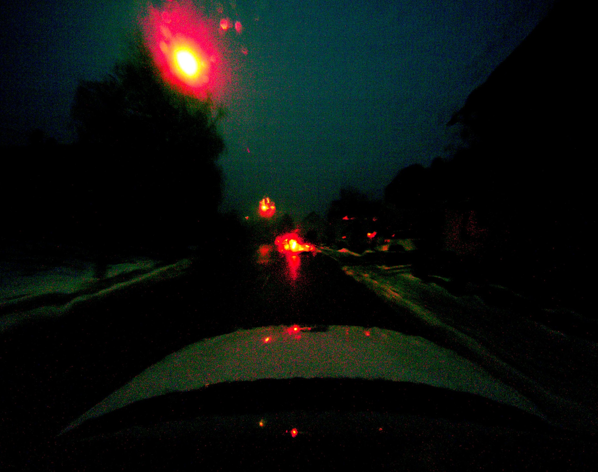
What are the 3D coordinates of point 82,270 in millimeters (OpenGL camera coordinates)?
(-7725, -1215, -8745)

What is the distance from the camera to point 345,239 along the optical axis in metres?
41.6

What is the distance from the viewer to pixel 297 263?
1342cm

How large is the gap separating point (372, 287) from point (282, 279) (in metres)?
3.26

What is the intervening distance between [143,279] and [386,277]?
27.0 ft

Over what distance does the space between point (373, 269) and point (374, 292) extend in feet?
15.8

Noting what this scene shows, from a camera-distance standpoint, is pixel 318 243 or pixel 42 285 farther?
pixel 318 243

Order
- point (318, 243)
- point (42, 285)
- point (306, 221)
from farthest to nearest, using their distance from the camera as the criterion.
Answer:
point (306, 221), point (318, 243), point (42, 285)

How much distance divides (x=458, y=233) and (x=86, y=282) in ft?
49.8

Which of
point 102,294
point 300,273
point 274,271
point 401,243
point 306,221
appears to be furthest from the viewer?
point 306,221

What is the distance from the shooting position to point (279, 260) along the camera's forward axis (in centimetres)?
1525

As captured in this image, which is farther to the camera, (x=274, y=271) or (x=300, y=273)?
(x=274, y=271)

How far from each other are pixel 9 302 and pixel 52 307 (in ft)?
4.11

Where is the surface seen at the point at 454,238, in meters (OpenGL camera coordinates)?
(7.90, -0.13, -11.48)

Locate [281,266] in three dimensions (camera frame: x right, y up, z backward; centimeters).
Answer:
(-83, -161, -1245)

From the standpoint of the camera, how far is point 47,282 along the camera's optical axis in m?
6.93

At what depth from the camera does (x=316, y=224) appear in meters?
73.5

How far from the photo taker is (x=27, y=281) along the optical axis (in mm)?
6724

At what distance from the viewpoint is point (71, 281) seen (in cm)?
725

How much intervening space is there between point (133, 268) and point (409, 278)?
36.4ft

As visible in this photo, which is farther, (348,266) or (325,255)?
(325,255)

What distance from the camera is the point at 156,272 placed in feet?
30.0

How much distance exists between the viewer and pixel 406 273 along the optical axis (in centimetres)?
892
